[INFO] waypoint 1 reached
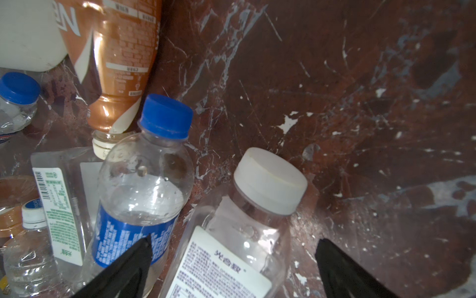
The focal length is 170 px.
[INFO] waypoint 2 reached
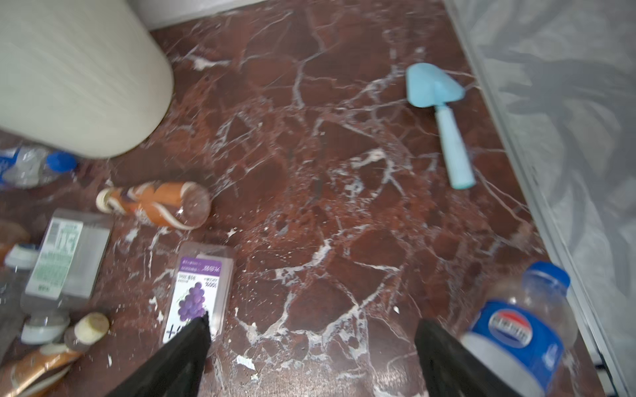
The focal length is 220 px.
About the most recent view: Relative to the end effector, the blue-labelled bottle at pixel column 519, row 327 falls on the right.
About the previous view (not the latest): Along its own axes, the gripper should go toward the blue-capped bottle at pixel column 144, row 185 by 53 mm left and 22 mm up.
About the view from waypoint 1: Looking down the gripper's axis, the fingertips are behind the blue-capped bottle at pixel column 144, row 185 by 23 mm.
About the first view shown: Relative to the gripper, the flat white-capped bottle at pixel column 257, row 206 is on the right.
